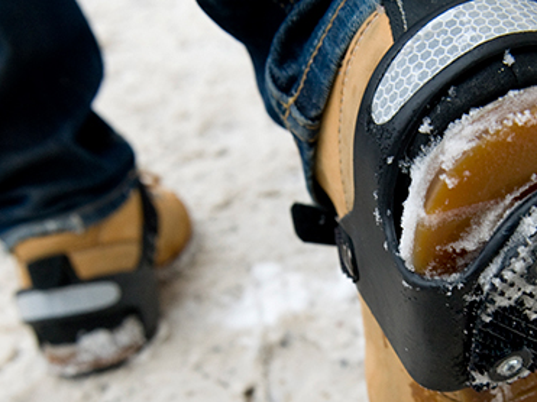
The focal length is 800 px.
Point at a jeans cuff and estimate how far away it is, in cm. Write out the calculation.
Location: (73, 216)
Endpoints: (3, 243), (138, 182)
Span in pixels = sqrt((138 - 3)^2 + (243 - 182)^2) = 148 px
True span: about 10.6 cm
Distance = focal length * true span / span in pixels = 800 * 10.6 / 148 = 57.3 cm
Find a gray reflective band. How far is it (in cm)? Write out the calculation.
Location: (67, 301)
Endpoints: (19, 308), (120, 292)
Span in pixels = sqrt((120 - 19)^2 + (308 - 292)^2) = 102 px
True span: about 7.3 cm
Distance = focal length * true span / span in pixels = 800 * 7.3 / 102 = 57.3 cm
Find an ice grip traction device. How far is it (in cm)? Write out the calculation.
Location: (93, 297)
Endpoints: (26, 323), (154, 266)
Span in pixels = sqrt((154 - 26)^2 + (323 - 266)^2) = 140 px
True span: about 10.0 cm
Distance = focal length * true span / span in pixels = 800 * 10.0 / 140 = 57.1 cm
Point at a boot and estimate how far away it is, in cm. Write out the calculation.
Location: (100, 282)
Endpoints: (44, 355), (172, 193)
Span in pixels = sqrt((172 - 44)^2 + (355 - 193)^2) = 206 px
True span: about 15.1 cm
Distance = focal length * true span / span in pixels = 800 * 15.1 / 206 = 58.6 cm
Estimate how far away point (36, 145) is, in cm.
54.7
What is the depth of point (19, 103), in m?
0.540
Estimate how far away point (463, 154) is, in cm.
29.3
